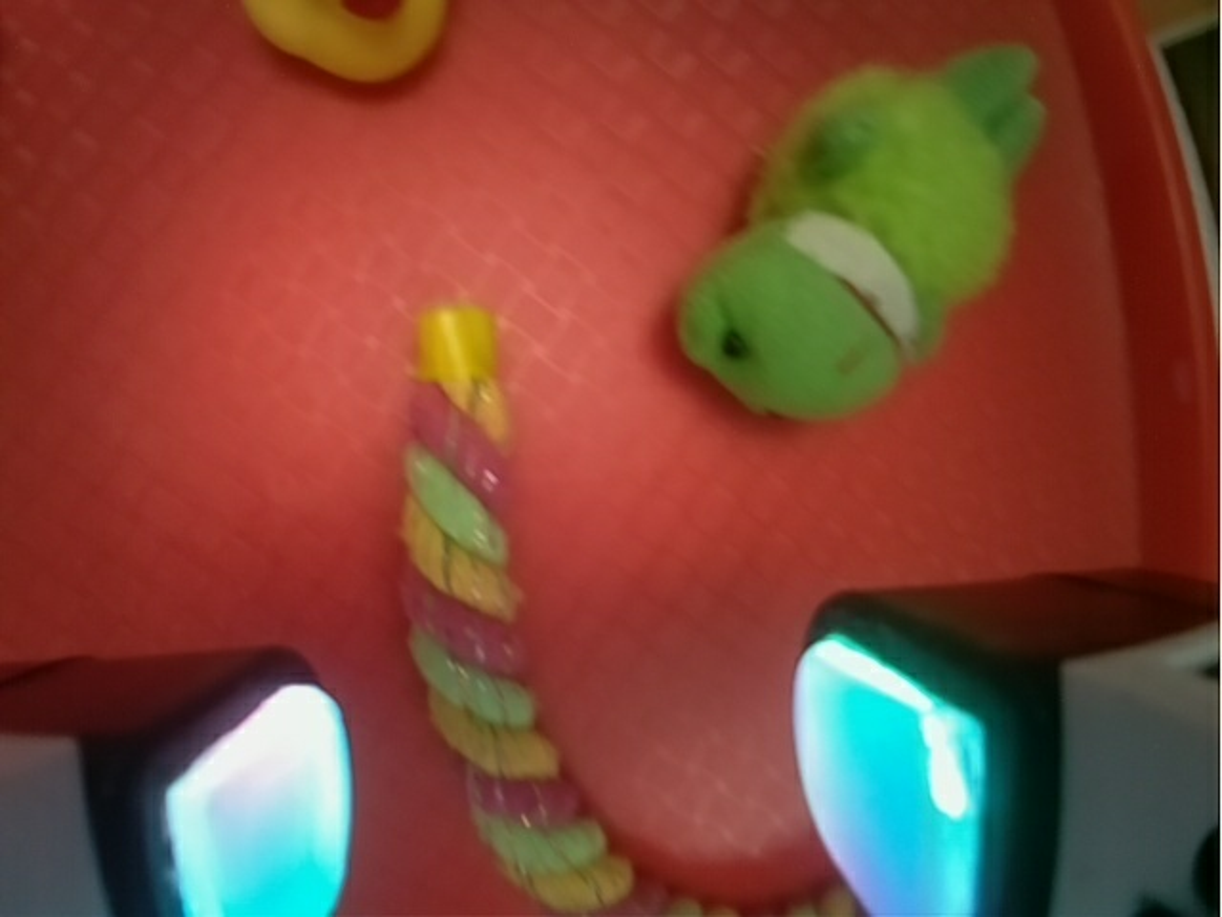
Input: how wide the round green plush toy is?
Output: Best guess: 4.2 centimetres.
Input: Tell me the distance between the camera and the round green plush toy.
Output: I'd estimate 9.2 centimetres.
